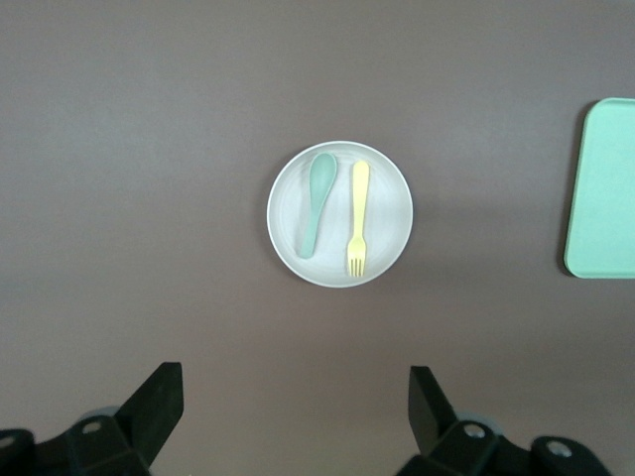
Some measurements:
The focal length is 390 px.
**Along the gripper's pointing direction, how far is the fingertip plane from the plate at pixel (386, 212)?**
39.0 cm.

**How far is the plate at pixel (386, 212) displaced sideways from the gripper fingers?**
10.3 cm to the right.

